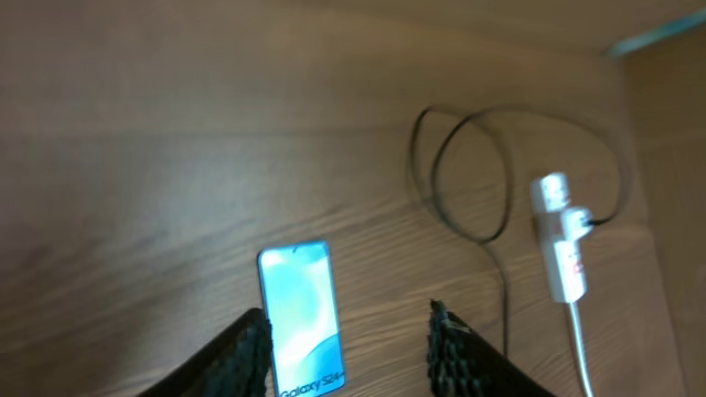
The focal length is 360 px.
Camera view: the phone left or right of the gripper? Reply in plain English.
I'd say left.
